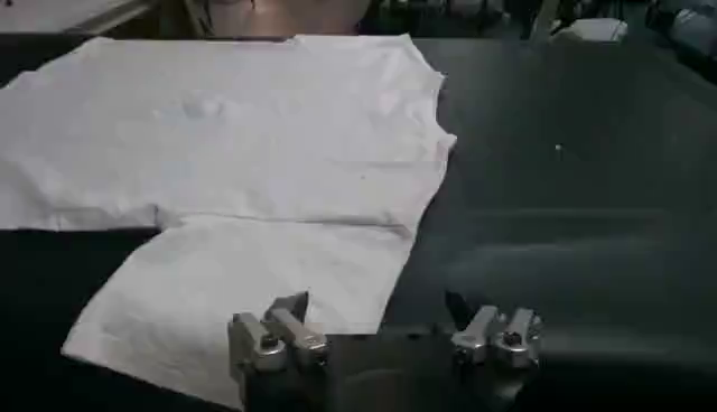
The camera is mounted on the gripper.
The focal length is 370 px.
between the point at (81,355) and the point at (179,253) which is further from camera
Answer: point at (179,253)
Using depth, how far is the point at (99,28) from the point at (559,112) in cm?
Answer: 107.2
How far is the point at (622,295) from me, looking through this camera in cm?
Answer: 24.9
